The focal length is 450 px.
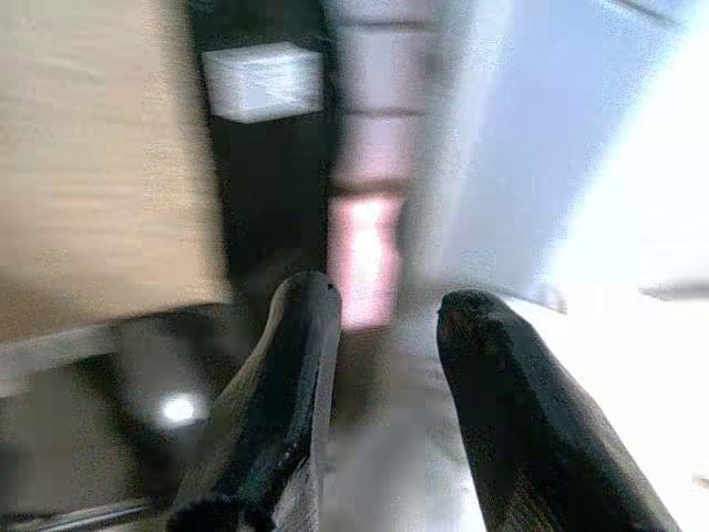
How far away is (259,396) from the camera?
61 millimetres

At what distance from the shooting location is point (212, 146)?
0.330 m

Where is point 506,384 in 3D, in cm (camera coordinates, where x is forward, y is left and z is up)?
(6.8, -2.3, -1.9)

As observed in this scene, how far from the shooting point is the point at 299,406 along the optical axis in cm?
6.1

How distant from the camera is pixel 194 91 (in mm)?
301

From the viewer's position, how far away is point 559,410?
0.206ft

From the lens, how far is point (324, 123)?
35.6cm

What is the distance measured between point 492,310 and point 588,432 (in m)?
0.028

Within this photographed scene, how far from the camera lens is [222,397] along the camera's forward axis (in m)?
0.065

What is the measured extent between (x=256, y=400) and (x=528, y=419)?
0.124ft

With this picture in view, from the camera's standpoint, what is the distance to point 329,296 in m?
0.093

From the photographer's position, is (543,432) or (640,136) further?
(640,136)

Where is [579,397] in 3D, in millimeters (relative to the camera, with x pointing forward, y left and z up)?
(67, -33, -20)

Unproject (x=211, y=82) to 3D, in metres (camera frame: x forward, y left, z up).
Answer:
(0.302, 0.098, 0.120)

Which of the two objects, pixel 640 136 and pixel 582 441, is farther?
pixel 640 136

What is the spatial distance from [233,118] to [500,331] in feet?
0.965

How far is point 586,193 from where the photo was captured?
223mm

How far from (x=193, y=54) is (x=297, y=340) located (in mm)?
277

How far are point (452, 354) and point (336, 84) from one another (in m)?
0.293
